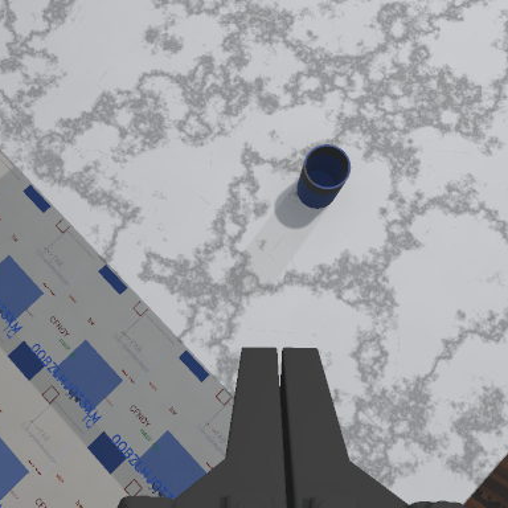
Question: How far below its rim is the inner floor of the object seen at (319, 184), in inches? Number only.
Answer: 1.9

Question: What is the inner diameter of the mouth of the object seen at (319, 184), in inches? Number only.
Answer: 1.2

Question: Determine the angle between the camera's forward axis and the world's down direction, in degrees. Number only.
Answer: 10

